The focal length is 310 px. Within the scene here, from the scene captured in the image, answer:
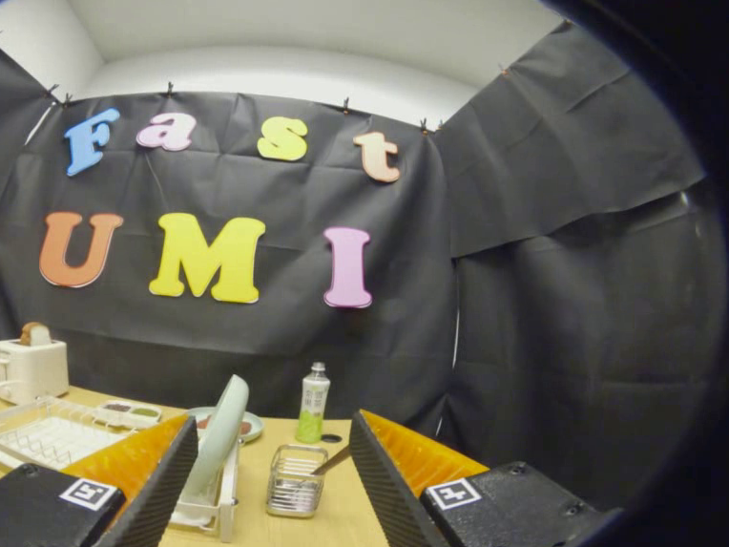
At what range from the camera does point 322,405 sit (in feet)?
1.98

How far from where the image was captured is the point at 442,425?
1.00m

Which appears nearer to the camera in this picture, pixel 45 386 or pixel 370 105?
pixel 45 386

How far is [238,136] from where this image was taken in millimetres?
1033

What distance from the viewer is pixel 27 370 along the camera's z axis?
30.4 centimetres

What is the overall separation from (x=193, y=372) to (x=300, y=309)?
1.326 feet

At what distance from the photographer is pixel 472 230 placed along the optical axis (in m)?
1.10

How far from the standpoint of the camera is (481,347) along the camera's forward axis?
954 millimetres

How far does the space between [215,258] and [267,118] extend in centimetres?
75.3

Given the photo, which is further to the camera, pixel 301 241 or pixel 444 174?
pixel 444 174

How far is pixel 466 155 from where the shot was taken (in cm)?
115.1

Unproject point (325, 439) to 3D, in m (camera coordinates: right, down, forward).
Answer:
(-0.062, 0.419, 0.588)

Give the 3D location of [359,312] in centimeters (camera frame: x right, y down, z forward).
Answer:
(-1.5, 14.7, 101.8)

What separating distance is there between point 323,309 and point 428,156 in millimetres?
938

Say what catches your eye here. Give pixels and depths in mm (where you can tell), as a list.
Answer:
- green bottle (312,403): 593 mm
- pale green plate (220,432)
- small wire basket (296,482)
- white dish rack (209,505)
- white toaster (30,367): 316 mm

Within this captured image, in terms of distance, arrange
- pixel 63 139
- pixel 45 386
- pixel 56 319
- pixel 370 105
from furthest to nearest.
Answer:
pixel 370 105 > pixel 63 139 > pixel 56 319 > pixel 45 386

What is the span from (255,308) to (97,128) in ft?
3.78

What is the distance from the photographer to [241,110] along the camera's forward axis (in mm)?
1076
